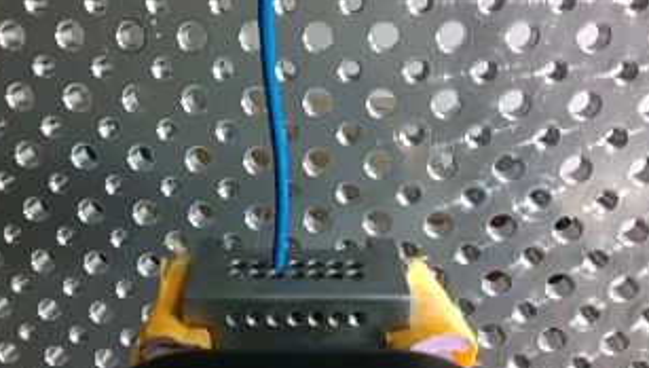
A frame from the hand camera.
depth of the grey connector @ (297, 284)
a: 6.7 inches b: 4.6 inches
b
From the camera, how far is pixel (489, 13)?
a: 7.6 inches b: 12.5 inches c: 2.8 inches d: 4.6 inches
a
Quick one: pixel (45, 79) nearer the lens than pixel (231, 328)?
a: No b: Yes
a
Which is at less depth: pixel (115, 366) or pixel (53, 56)?
a: pixel (115, 366) b: pixel (53, 56)
b
